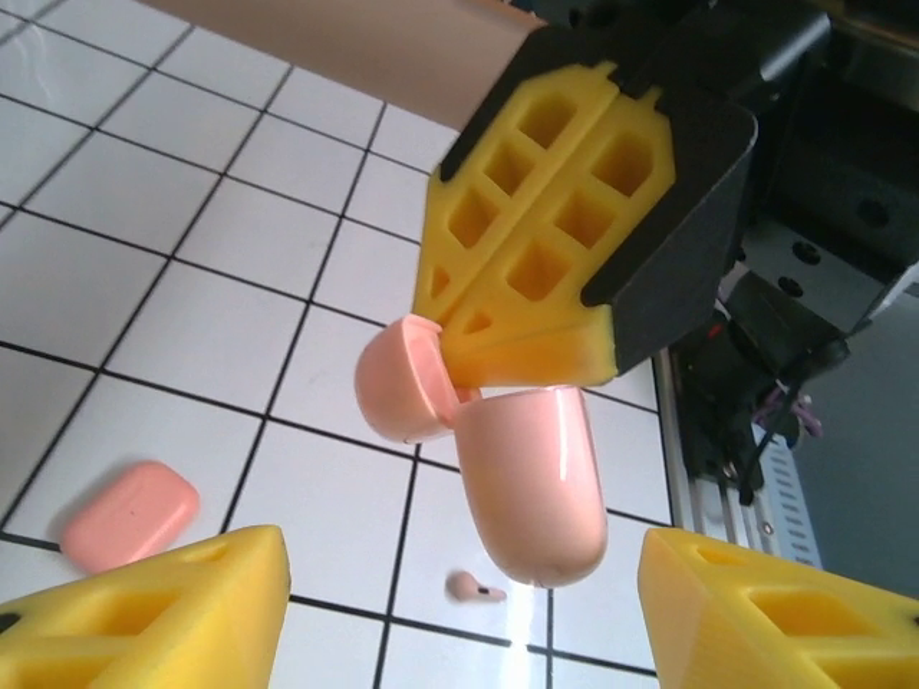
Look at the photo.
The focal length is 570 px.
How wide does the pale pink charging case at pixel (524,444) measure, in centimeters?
approx. 2.0 cm

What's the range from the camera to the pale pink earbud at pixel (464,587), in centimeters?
approx. 33.9 cm

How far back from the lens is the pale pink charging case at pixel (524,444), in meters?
approx. 0.081 m

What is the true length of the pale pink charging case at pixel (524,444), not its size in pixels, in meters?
approx. 0.030 m

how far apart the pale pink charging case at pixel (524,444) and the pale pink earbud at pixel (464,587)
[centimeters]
approx. 28.8 cm

